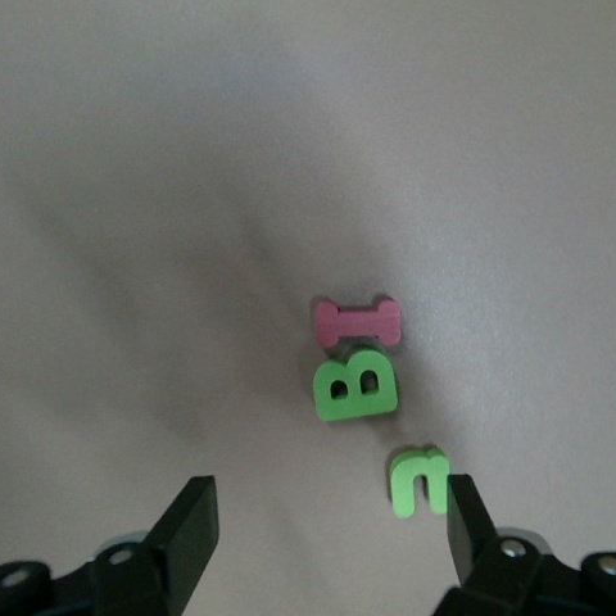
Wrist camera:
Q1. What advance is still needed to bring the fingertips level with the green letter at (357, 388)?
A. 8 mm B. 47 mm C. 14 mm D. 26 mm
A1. D. 26 mm

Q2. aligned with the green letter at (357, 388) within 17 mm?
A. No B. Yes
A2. A. No

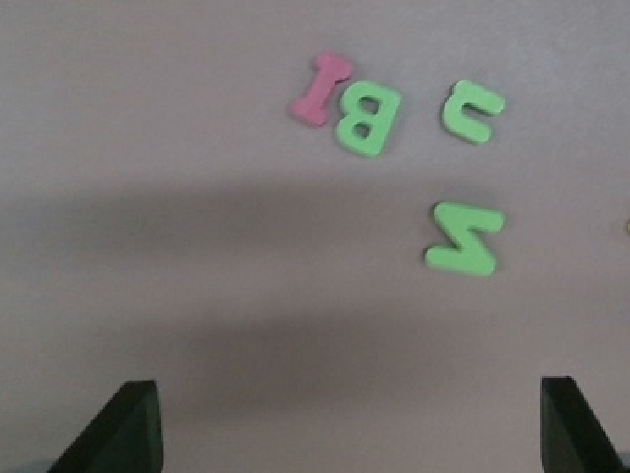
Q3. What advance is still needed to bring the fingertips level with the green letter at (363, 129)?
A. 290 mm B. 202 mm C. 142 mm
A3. C. 142 mm

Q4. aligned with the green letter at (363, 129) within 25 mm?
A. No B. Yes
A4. A. No

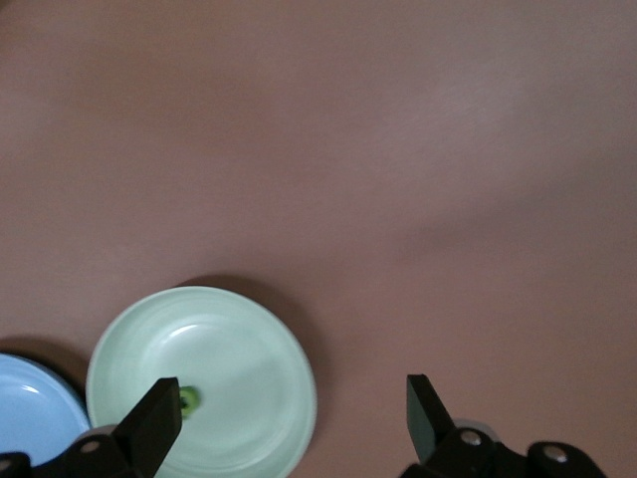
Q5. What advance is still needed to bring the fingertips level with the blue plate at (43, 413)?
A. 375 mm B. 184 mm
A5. B. 184 mm

